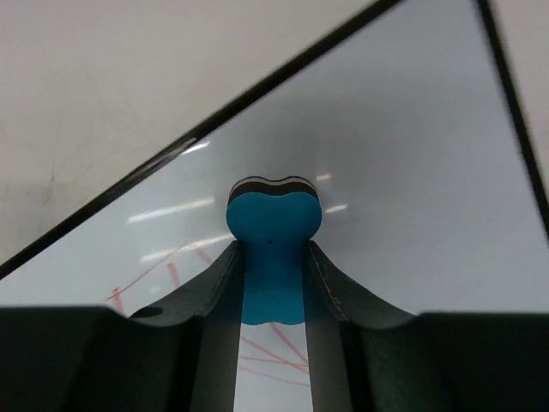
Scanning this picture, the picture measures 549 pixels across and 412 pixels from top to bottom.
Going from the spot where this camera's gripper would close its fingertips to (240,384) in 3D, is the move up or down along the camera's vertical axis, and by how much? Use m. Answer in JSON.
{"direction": "down", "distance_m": 0.096}

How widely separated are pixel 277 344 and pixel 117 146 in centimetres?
26.3

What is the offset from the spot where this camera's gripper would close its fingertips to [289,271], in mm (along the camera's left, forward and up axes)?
(-8, 2, -10)

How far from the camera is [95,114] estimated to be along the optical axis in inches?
14.09

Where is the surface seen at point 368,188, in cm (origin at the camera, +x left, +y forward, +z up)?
(-4.4, 15.7, 1.0)

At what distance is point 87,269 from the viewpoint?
0.557 ft

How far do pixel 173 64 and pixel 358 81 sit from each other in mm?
259

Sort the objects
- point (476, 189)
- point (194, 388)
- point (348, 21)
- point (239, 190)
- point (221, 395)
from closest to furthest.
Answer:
point (194, 388) < point (221, 395) < point (239, 190) < point (476, 189) < point (348, 21)

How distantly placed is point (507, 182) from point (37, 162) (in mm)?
445

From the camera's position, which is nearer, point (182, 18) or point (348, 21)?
point (348, 21)

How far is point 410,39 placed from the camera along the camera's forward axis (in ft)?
0.42

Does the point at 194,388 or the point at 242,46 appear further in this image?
the point at 242,46

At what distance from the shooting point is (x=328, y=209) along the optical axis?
0.16 meters

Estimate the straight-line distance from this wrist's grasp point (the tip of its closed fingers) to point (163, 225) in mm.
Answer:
54

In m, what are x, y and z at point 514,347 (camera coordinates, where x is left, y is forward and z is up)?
(-0.023, 0.033, -0.013)

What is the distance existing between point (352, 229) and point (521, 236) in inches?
3.57

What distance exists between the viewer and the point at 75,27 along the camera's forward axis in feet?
1.25

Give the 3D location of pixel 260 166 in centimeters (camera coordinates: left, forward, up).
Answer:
(0.7, 14.9, 2.0)

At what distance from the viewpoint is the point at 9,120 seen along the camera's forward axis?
40.1 centimetres

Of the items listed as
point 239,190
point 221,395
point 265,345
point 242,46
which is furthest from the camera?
point 242,46

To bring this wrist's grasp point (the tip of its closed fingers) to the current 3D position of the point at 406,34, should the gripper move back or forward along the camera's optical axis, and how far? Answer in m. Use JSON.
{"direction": "back", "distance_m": 0.023}

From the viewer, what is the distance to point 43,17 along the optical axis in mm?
397

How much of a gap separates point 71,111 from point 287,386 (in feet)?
1.18

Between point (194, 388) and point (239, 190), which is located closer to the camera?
point (194, 388)

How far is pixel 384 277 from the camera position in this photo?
183 mm

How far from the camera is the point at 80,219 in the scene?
158 mm

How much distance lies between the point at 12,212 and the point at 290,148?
1.297 feet
